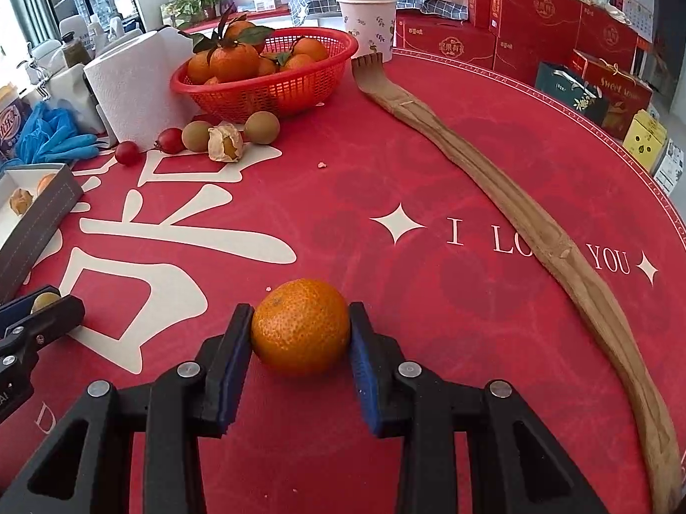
width of the orange tangerine: 3.4 cm
distant one of the long wooden back scratcher, the orange tangerine: the long wooden back scratcher
